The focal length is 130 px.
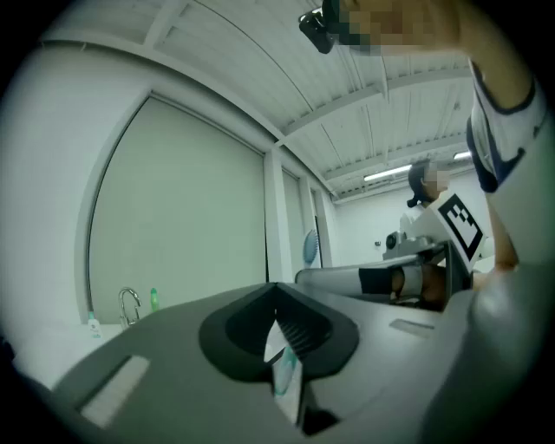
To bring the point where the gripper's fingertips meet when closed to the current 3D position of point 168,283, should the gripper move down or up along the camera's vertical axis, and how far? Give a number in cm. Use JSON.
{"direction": "down", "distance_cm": 35.5}

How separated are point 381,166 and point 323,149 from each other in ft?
5.019

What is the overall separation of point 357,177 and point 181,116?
3.714m

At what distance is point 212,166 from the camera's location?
111.4 cm

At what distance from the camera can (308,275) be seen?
0.347 ft

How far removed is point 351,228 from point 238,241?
3.546 meters

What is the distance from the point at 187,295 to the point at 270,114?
2117 millimetres

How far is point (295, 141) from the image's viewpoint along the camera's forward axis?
189.1 cm

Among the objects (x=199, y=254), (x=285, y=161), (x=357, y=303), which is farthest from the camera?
(x=285, y=161)

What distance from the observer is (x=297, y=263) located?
1936 millimetres

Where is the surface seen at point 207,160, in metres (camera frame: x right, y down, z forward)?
(-0.654, -0.576, 1.083)

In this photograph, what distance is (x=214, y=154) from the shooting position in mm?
1151

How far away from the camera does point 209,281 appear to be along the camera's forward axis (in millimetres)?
912

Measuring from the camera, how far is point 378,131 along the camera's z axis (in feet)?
5.212

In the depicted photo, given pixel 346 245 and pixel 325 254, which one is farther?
pixel 346 245

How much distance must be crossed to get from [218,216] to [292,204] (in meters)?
1.351

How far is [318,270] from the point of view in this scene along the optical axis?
102 mm

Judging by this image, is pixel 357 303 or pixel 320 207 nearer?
pixel 357 303

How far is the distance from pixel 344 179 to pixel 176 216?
357.4cm

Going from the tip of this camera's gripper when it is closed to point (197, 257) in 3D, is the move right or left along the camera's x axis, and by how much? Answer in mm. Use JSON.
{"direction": "left", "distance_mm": 612}

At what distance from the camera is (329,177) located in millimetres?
2801

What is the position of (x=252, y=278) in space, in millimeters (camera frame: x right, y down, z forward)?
(-251, 587, 1268)

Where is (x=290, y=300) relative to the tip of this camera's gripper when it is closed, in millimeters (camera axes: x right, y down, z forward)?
(1, 4, -24)

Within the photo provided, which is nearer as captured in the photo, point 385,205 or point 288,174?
point 288,174

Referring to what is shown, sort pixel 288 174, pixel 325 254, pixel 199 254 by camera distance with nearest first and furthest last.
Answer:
pixel 199 254 → pixel 288 174 → pixel 325 254

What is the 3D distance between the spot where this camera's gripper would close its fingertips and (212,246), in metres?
1.053

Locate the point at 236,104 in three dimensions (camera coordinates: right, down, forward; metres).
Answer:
(-0.433, -1.247, 1.077)
